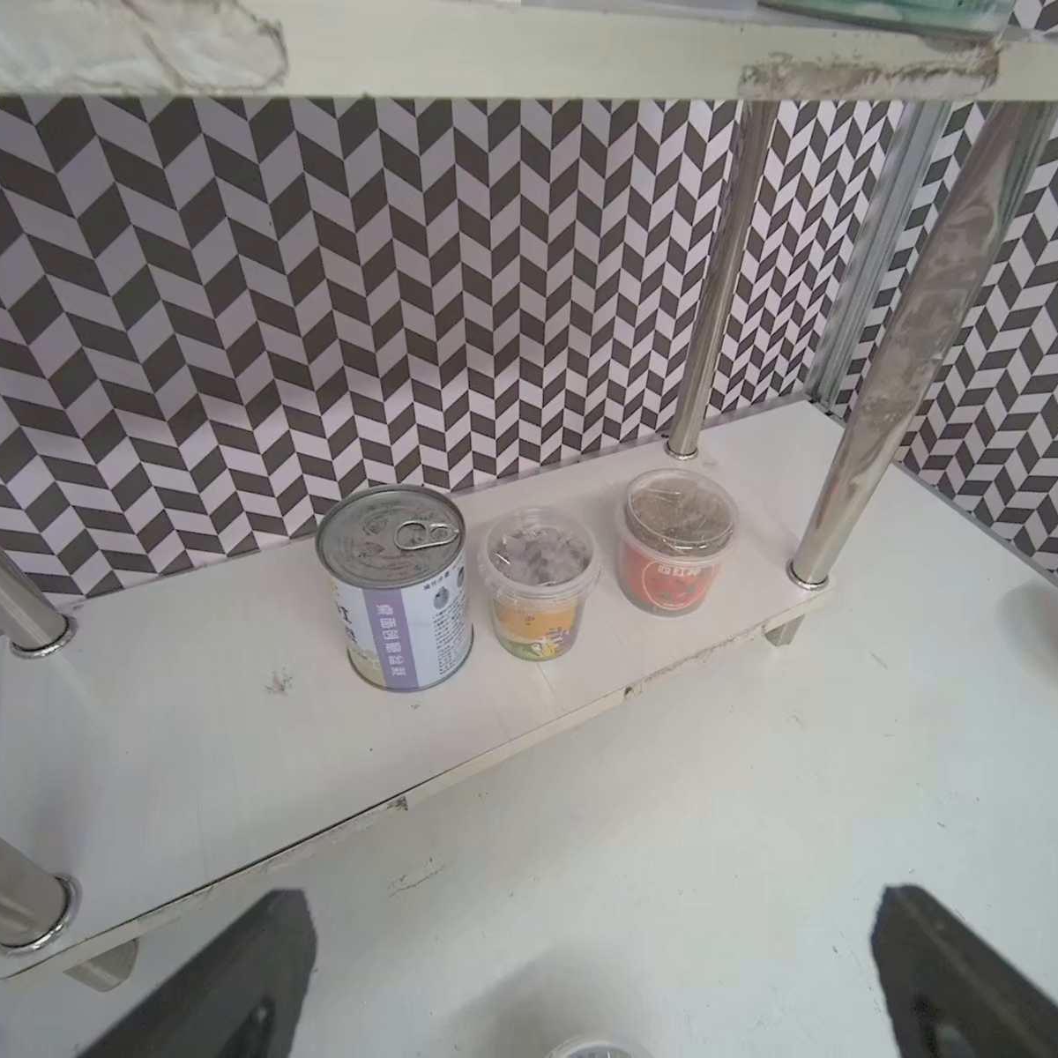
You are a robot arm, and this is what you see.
Input: Is the breadth of the can at (393, 534) smaller than 1.2 inches? Reply YES or NO.
Output: NO
